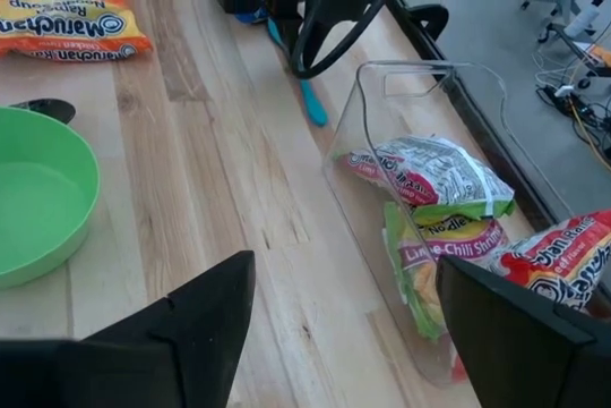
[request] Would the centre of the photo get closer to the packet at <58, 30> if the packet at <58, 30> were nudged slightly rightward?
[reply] Yes.
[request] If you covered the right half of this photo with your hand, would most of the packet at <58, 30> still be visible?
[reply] Yes.
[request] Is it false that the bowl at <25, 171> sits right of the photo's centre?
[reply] Yes.
